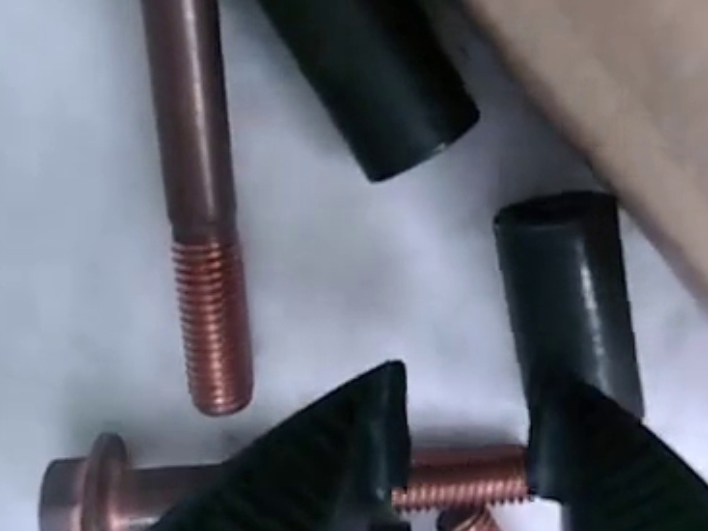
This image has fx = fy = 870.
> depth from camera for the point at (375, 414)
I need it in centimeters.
11.6 centimeters.
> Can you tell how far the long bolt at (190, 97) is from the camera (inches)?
Estimated at 4.6 inches.
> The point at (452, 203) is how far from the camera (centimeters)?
Around 12.9 centimeters.
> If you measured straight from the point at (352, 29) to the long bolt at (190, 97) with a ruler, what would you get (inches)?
About 0.9 inches, straight-line.
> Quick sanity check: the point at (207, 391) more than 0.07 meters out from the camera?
yes
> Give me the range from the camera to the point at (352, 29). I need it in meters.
Roughly 0.109 meters.
